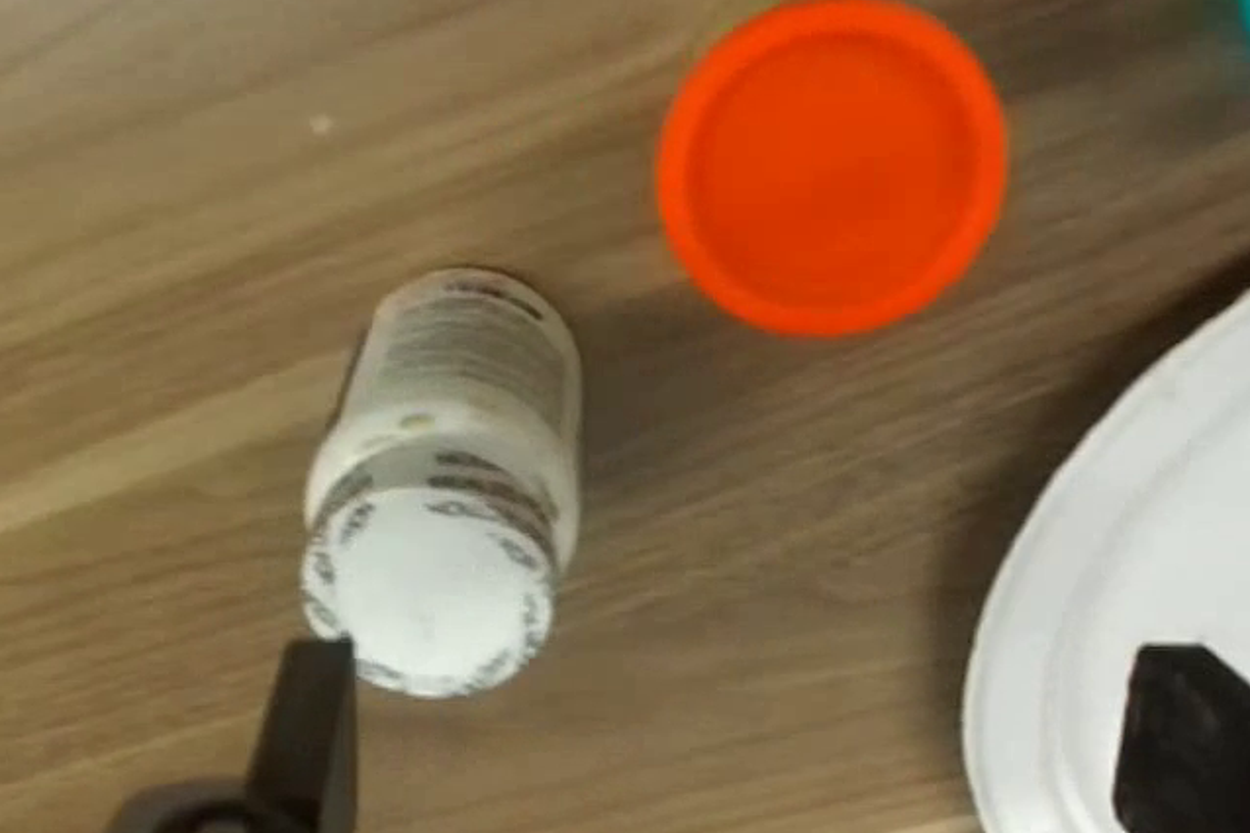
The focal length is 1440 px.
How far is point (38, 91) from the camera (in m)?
0.27
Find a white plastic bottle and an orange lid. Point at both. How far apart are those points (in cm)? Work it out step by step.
White plastic bottle: at (443, 473), depth ~ 21.6 cm
Orange lid: at (835, 126), depth ~ 21.1 cm
Gap in the image plane ~ 7.7 cm
Depth gap = 21.6 - 21.1 = 0.5 cm
Total distance = sqrt(gap in the image plane**2 + depth gap**2) = sqrt(7.7**2 + 0.5**2) = 7.7 cm
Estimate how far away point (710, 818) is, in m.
0.35
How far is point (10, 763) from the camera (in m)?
0.36
